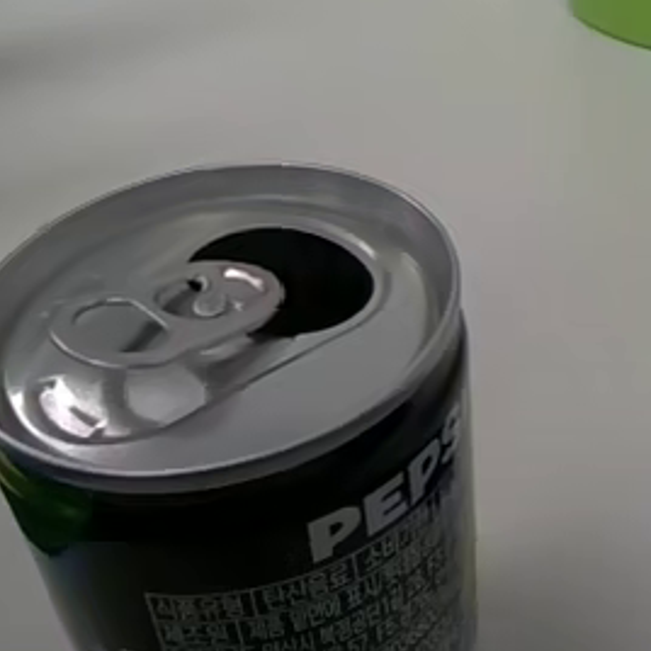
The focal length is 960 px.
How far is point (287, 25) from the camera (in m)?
0.451
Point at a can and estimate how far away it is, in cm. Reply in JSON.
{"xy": [239, 557], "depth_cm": 8.4}
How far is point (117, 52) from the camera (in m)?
0.451
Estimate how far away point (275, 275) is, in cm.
10.3
